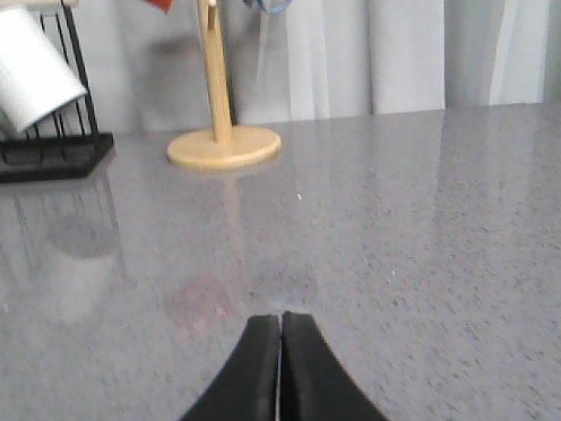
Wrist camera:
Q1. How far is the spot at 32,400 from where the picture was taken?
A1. 28.1 cm

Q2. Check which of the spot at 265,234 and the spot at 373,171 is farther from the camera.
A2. the spot at 373,171

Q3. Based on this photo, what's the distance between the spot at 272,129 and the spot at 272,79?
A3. 6.9 cm

